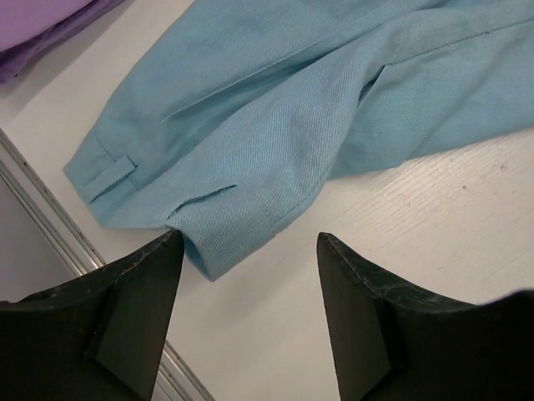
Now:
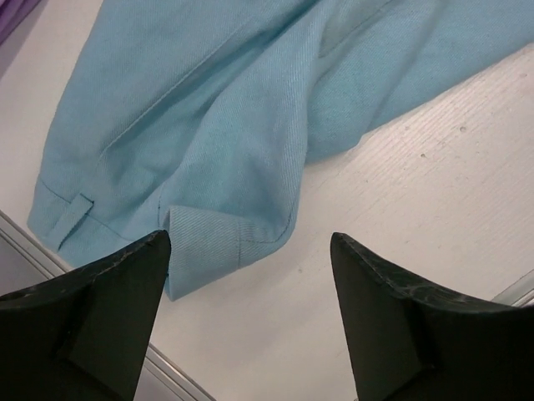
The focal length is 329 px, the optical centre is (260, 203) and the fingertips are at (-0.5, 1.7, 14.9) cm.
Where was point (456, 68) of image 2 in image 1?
[497, 120]
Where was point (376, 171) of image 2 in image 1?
[419, 196]
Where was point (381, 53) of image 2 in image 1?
[444, 85]
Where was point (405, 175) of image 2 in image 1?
[446, 203]
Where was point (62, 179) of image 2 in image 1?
[115, 136]
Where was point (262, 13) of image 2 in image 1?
[344, 32]
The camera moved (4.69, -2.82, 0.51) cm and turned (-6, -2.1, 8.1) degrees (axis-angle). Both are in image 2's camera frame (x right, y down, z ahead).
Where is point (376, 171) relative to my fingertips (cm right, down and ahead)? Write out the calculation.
Match in image 1: (419, 196)
Lens distortion: small
With the camera's turn undone = (419, 196) rotated by (6, 2.1, -8.1) degrees = (431, 137)
Shift in x = 431 - 376 = 55 px
Pixels from centre = 431 - 260 = 171 px
Depth = (focal length * move right - pixels from centre * move ahead) / shift = (329 * 4.69 - 171 * 0.51) / 55 = (1543.01 - 87.21) / 55 = 1455.8 / 55 = 26.5 cm
Right of the camera = (x - centre x) * depth / focal length = (376 - 260) * 26.5 / 329 = 9.3 cm
Down from the camera = (y - centre y) * depth / focal length = (171 - 203) * 26.5 / 329 = -2.6 cm
Offset = (right, down, depth) - fingertips = (9.3, -2.6, 26.5) - (-0.5, 1.7, 14.9) = (9.8, -4.3, 11.6) cm
Between the fingers? no
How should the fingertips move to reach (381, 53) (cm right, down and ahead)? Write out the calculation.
Match in image 1: (444, 85)
Lens distortion: small
With the camera's turn undone = (444, 85) rotated by (6, 2.1, -8.1) degrees = (447, 13)
Shift in x = 447 - 381 = 66 px
Pixels from centre = 447 - 260 = 187 px
Depth = (focal length * move right - pixels from centre * move ahead) / shift = (329 * 4.69 - 187 * 0.51) / 66 = (1543.01 - 95.37) / 66 = 1447.64 / 66 = 21.9 cm
Right of the camera = (x - centre x) * depth / focal length = (381 - 260) * 21.9 / 329 = 8.1 cm
Down from the camera = (y - centre y) * depth / focal length = (53 - 203) * 21.9 / 329 = -10.0 cm
Offset = (right, down, depth) - fingertips = (8.1, -10.0, 21.9) - (-0.5, 1.7, 14.9) = (8.6, -11.7, 7.0) cm
Between the fingers? no
